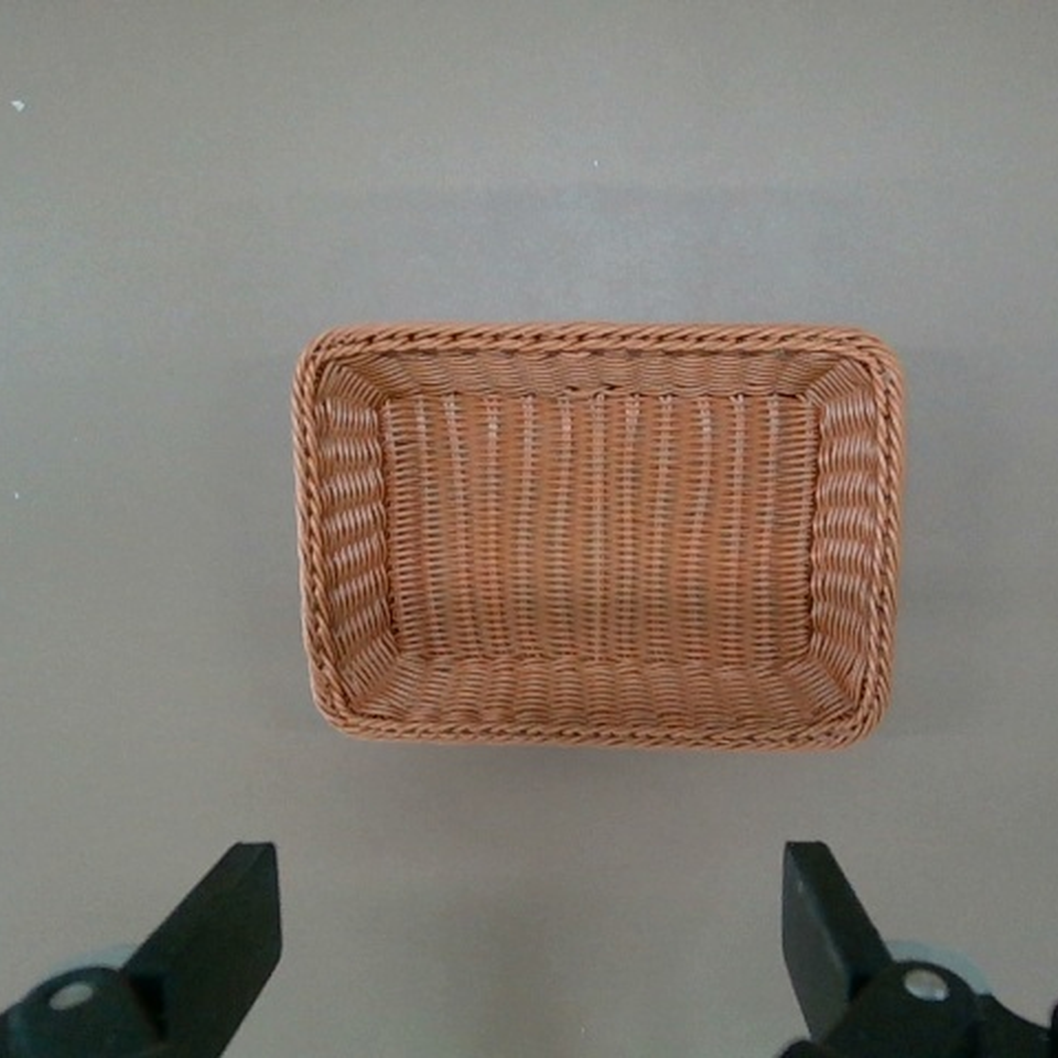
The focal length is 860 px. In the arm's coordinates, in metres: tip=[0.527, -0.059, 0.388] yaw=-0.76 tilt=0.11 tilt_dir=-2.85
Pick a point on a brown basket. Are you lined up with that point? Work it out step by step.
Brown basket: at (611, 534)
Where the gripper would land: (604, 522)
Gap right in the image: about 0.005 m
Gap up in the image: about -0.008 m
Image right, in the arm's axes = (cos(yaw), sin(yaw)) = (cos(-0.76), sin(-0.76)) = (0.725, -0.689)
Image up, in the arm's axes = (-sin(yaw), cos(yaw)) = (0.689, 0.725)
Move = gap right * image right + gap up * image up = 0.005 * (0.725, -0.689) + (-0.008) * (0.689, 0.725) = (-0.002, -0.009) m
Goal = tip + move = (0.527, -0.059) + (-0.002, -0.009) = (0.525, -0.068) m
Distance to move = sqrt((-0.002)^2 + (-0.009)^2) = 0.009 m
Lined up (within 0.02 m)? 0.009 < 0.02, so yes
